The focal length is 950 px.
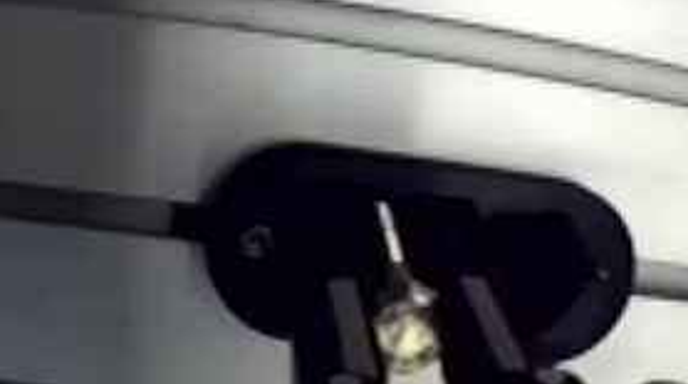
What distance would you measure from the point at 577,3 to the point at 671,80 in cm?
3.6

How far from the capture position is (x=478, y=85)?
0.726 ft

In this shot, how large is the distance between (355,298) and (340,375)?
0.03 metres

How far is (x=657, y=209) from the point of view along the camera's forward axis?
23.5cm

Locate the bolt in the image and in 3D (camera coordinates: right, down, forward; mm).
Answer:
[404,323], at (12, 25, 178)

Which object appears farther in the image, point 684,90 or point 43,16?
point 684,90

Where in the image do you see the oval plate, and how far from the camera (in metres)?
[285,224], 0.211 metres

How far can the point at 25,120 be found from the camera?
0.21 metres

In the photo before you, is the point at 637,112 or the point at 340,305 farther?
the point at 637,112

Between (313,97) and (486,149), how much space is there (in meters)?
0.04

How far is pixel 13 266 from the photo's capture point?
0.698 feet

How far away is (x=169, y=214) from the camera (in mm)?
221

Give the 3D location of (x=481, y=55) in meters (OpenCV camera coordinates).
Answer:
(0.033, -0.033, 0.225)

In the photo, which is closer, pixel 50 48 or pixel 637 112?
pixel 50 48

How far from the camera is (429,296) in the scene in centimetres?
18.1

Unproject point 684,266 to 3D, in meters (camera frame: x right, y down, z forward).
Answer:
(0.092, 0.019, 0.243)

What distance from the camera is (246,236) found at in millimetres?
210

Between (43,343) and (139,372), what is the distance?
0.02 metres

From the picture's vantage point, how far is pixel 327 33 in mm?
219
